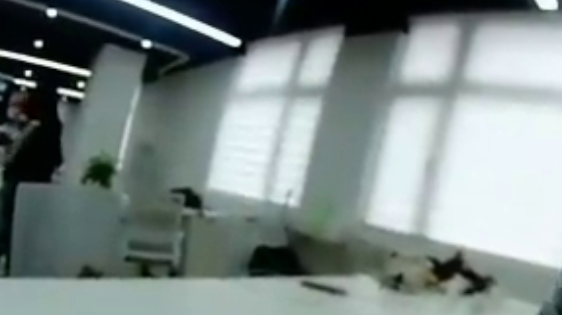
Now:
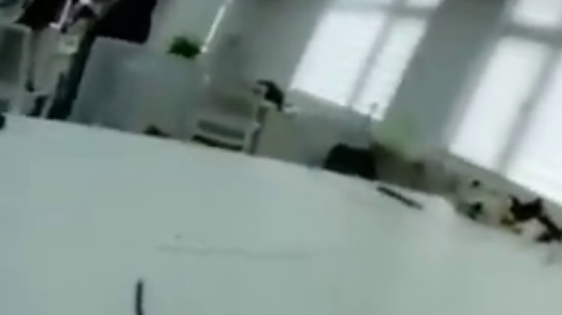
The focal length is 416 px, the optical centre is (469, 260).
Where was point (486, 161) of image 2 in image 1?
[403, 225]
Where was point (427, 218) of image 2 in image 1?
[355, 301]
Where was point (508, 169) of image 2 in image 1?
[425, 228]
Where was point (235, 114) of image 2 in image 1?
[160, 228]
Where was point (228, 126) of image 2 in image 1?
[155, 242]
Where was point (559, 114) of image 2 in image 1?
[462, 163]
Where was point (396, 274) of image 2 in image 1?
out of view
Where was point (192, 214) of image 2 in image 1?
out of view
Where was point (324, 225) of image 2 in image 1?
out of view
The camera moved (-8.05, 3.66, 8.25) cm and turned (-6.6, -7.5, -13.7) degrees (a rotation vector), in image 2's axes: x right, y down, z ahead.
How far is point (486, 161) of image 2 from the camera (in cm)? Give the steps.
Match in image 1: (403, 225)
Lens distortion: small
Corrected for the turn = (403, 225) rotated by (6.6, 7.5, 13.7) degrees = (473, 169)
Parallax in x = 473 − 486 = -13 px
Pixels from centre = 473 − 469 = 4 px
Depth = (focal length × move right − pixels from centre × move ahead) / parallax = (416 × (-8.05) − 4 × 8.25) / (-13) = (-3348.8 − 33) / (-13) = -3381.8 / (-13) = 260.1 cm
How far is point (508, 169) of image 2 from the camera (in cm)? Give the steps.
Match in image 1: (425, 228)
Lens distortion: small
Corrected for the turn = (425, 228) rotated by (6.6, 7.5, 13.7) degrees = (494, 177)
Parallax in x = 494 − 508 = -14 px
Pixels from centre = 494 − 469 = 25 px
Depth = (focal length × move right − pixels from centre × move ahead) / parallax = (416 × (-8.05) − 25 × 8.25) / (-14) = (-3348.8 − 206.25) / (-14) = -3555.05 / (-14) = 253.9 cm
